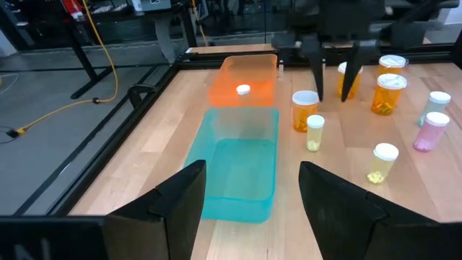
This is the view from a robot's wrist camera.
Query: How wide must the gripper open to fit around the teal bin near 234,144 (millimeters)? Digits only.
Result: 143
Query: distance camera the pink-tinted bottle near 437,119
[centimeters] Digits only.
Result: 33.4
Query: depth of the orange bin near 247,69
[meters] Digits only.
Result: 0.545
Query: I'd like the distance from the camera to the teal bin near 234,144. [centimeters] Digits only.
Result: 43.9
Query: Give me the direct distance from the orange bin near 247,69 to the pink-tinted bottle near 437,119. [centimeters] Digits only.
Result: 35.9
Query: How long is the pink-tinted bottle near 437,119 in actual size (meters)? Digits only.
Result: 0.065
